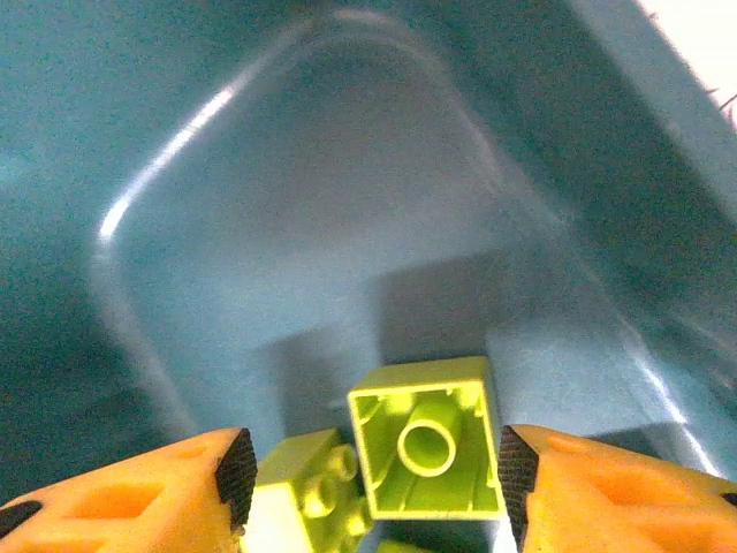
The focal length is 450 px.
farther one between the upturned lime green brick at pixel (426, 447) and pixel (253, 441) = pixel (253, 441)
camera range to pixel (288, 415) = 6 inches
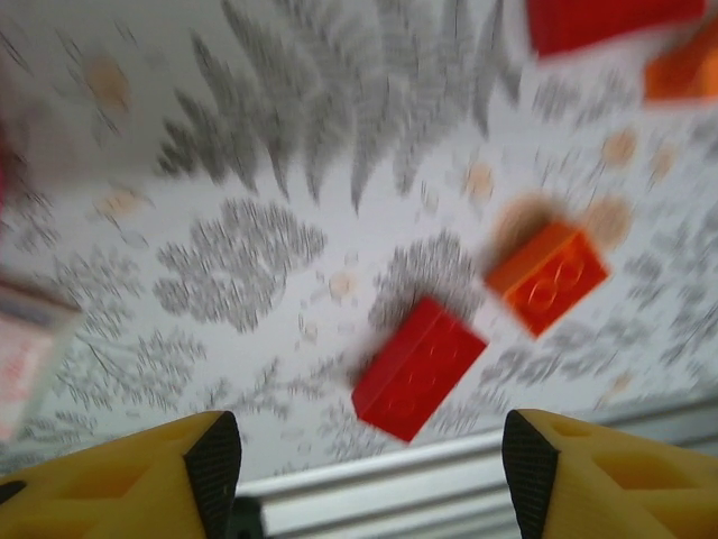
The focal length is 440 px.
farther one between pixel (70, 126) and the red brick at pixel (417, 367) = the red brick at pixel (417, 367)
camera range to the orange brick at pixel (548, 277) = 8 inches
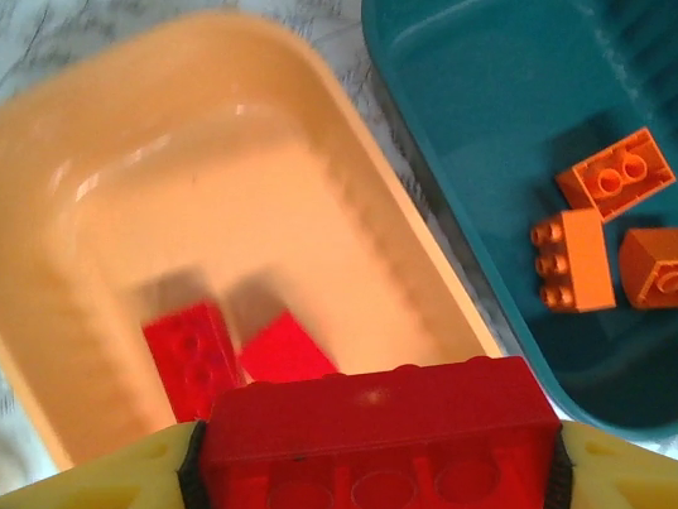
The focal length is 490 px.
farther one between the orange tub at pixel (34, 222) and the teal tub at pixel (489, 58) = the teal tub
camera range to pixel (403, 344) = 10 inches
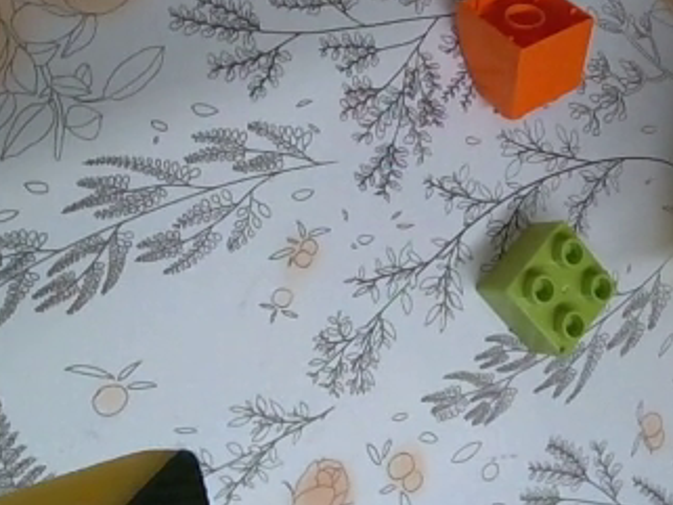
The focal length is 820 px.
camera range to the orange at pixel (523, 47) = 9 inches
